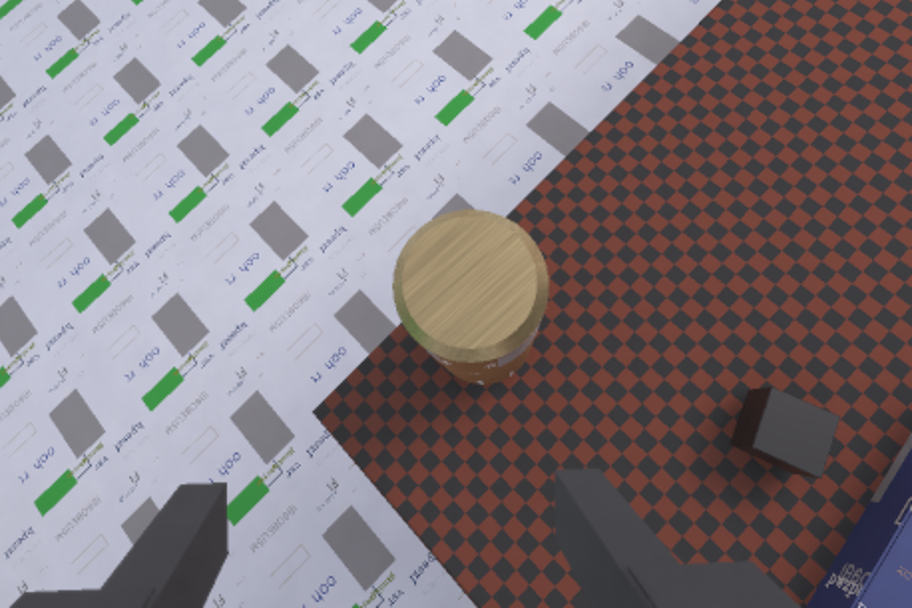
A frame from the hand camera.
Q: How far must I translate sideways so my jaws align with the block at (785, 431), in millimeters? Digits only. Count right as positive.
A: 175
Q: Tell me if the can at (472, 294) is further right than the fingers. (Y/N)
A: Y
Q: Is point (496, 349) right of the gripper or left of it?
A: right
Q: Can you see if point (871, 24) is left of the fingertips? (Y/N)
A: N
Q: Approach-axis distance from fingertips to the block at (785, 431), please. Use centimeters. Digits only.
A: 12.5
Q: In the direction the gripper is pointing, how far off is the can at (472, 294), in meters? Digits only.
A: 0.064
